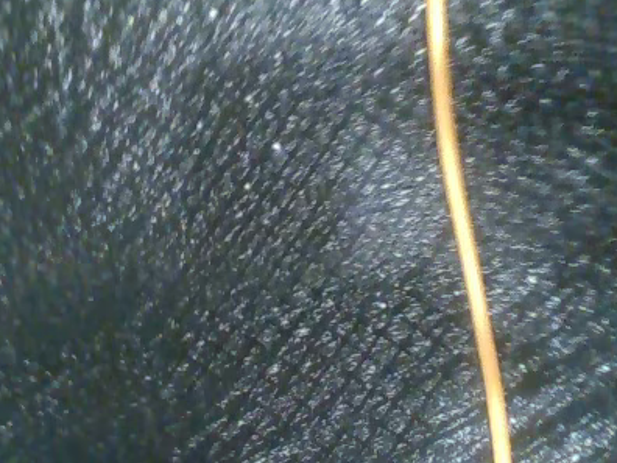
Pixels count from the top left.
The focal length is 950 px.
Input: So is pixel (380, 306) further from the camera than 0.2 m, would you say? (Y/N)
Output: Y
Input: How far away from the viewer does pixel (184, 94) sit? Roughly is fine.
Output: Approximately 0.34 m
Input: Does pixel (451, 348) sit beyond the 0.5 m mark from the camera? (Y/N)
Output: N
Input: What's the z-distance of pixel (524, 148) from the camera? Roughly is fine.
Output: Approximately 0.33 m
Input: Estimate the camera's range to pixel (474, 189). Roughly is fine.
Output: Approximately 0.33 m
